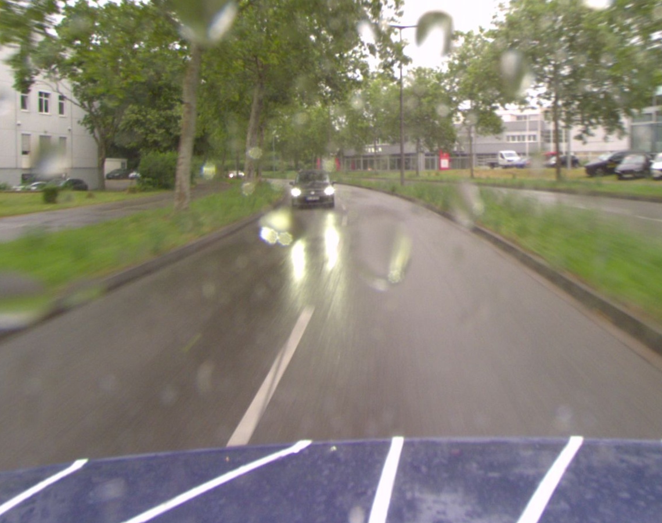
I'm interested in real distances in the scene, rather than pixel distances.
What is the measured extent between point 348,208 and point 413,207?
2.75 metres

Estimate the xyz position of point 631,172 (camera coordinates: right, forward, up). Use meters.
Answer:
(19.40, 31.24, 5.53)

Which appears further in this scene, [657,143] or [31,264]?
[657,143]

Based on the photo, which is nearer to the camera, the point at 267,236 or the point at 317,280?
the point at 317,280

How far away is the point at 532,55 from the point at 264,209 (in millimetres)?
15661

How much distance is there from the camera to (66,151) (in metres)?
53.3

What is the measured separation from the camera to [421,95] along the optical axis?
5606 cm

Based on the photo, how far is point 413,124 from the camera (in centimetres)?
6077

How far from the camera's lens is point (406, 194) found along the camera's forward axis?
26.3 m

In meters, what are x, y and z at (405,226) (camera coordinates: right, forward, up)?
(2.17, 14.66, 0.98)

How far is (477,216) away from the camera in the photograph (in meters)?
13.4

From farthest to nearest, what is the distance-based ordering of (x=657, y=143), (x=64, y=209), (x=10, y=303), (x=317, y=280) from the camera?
(x=657, y=143) > (x=64, y=209) > (x=317, y=280) > (x=10, y=303)

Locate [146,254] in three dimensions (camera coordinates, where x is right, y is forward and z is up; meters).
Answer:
(-3.30, 10.44, 0.19)

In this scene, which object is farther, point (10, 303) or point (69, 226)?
point (69, 226)

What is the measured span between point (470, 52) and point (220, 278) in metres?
38.1

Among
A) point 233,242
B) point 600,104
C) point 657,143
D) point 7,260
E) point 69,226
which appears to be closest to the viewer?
point 7,260

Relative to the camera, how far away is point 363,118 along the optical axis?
71617 millimetres

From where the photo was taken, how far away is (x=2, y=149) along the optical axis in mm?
45909

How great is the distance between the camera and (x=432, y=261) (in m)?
9.27

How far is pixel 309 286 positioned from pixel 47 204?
20270mm

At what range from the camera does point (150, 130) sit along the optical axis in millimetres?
52438

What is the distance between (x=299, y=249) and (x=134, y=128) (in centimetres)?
4644

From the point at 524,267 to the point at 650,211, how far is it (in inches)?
445
